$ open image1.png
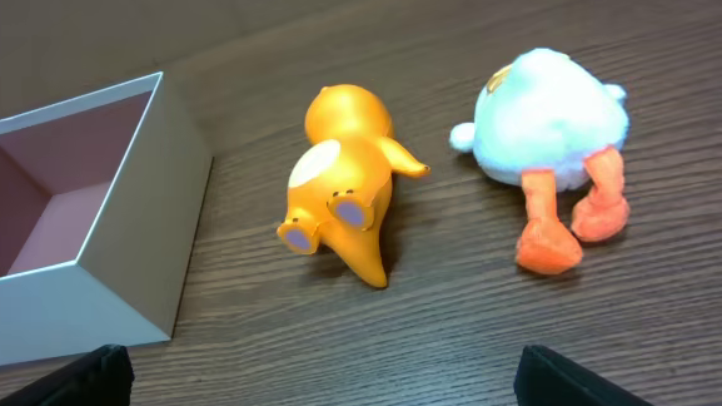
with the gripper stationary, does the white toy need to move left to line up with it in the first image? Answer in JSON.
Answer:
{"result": true}
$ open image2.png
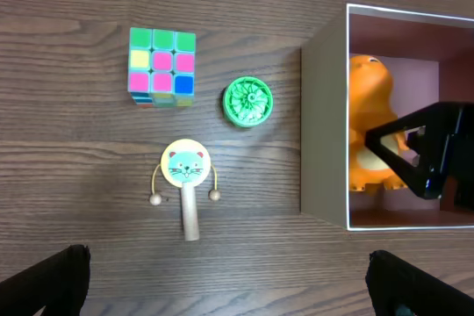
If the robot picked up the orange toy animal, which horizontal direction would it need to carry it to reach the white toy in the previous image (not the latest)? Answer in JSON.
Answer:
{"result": "right"}
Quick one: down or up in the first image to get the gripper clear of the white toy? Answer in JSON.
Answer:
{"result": "down"}
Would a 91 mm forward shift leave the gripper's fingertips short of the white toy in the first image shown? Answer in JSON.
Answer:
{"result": true}
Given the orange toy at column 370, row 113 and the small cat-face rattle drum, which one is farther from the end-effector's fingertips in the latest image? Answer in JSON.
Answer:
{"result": "orange toy"}
